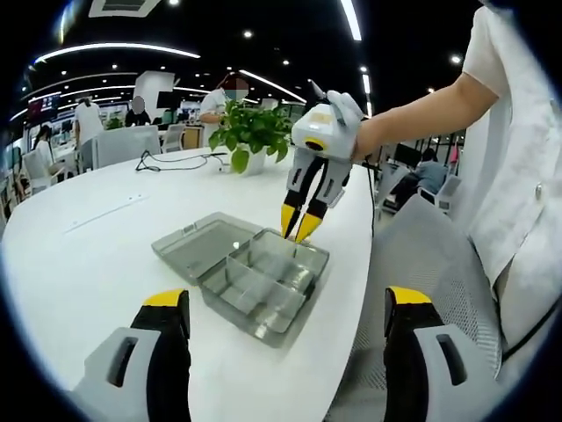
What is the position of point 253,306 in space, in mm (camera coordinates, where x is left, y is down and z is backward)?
(41, 125, -215)

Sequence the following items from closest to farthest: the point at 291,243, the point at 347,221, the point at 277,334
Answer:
the point at 277,334, the point at 291,243, the point at 347,221

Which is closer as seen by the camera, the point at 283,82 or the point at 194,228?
the point at 194,228

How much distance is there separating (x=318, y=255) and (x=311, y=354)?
15.0 cm

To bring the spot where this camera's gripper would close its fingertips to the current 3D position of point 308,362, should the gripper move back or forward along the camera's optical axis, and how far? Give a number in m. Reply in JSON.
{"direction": "forward", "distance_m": 0.036}

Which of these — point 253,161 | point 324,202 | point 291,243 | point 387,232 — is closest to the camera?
point 324,202

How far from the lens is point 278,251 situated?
1.013 feet

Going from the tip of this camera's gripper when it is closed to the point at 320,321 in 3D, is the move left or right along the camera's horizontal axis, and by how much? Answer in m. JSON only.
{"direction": "right", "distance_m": 0.043}

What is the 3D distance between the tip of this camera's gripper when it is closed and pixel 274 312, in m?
0.121

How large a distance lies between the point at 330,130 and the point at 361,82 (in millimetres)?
5091

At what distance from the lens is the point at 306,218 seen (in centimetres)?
24.4

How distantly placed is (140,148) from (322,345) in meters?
1.275

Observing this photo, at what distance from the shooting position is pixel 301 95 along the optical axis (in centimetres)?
488.0

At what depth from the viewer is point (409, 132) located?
23.0 cm

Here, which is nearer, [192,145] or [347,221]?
[347,221]

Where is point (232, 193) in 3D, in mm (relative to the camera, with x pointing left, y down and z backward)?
(157, -48, -536)

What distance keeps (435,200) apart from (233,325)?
95.14 inches

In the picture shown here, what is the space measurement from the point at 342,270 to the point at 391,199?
2.838 m

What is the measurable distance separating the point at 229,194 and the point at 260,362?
45.5 cm

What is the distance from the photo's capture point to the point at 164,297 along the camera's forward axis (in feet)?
0.235

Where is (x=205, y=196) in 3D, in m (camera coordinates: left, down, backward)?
(0.223, -0.038, -0.488)

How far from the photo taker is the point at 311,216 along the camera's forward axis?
0.242m

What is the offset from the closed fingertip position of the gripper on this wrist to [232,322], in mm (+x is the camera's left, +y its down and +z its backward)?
(66, 74, -69)

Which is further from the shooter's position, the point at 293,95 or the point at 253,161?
the point at 293,95

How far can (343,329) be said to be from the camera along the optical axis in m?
0.197

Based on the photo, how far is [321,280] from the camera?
0.921 ft

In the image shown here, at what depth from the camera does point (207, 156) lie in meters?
0.942
